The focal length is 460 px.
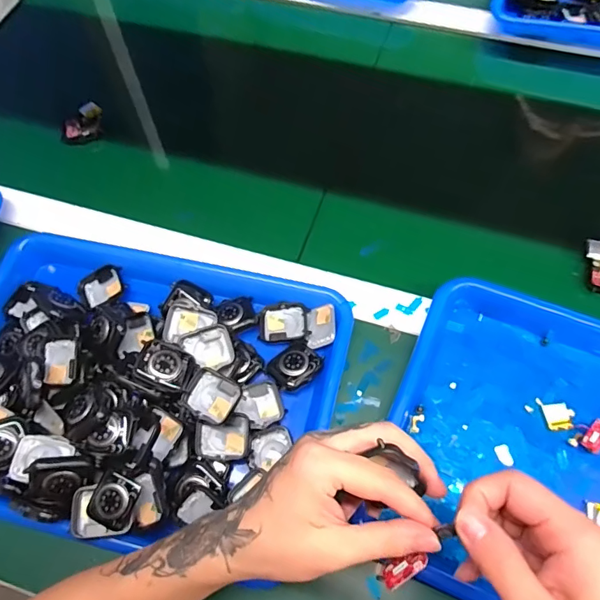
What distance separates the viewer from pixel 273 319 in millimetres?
421

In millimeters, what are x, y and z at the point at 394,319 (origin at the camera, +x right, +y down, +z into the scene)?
(88, 21, 425)

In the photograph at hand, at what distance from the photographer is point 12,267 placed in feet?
1.430

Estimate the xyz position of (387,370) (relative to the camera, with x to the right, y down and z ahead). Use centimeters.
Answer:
(7.8, 6.5, 40.1)

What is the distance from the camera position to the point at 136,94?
2.875 ft

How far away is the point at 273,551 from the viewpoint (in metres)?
0.235

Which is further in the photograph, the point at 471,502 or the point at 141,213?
the point at 141,213

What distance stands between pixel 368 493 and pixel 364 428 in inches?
1.59

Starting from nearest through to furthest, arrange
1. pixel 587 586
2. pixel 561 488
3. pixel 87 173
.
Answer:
pixel 587 586, pixel 561 488, pixel 87 173

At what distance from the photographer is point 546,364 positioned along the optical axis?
1.289 feet

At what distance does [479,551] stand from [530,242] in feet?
1.279

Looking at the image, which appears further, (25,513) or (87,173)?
(87,173)

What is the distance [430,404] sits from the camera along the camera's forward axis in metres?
0.377

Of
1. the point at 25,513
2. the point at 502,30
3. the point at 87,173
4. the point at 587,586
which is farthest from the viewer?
the point at 87,173

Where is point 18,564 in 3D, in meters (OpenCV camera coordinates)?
(-0.308, 0.290, 0.462)

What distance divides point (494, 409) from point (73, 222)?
0.478m

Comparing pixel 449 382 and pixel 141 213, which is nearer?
pixel 449 382

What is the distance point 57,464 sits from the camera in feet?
1.030

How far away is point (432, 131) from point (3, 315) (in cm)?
58.5

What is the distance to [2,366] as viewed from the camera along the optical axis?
0.363 meters

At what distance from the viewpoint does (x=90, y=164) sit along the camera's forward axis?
30.28 inches

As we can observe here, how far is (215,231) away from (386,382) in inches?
23.77

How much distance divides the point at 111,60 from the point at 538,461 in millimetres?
858
